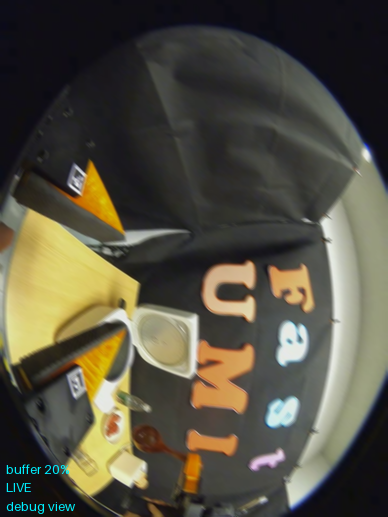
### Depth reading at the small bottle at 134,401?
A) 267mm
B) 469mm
B

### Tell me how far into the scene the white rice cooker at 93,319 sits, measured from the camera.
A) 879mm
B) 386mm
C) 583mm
B

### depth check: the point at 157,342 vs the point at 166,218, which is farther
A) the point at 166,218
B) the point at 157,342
A

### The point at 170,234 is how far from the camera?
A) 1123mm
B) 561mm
A

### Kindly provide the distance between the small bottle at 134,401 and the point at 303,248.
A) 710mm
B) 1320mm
B

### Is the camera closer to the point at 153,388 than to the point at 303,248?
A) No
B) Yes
B

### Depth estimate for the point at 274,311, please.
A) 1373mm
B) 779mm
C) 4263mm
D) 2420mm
B

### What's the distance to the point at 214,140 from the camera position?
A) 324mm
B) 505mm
B

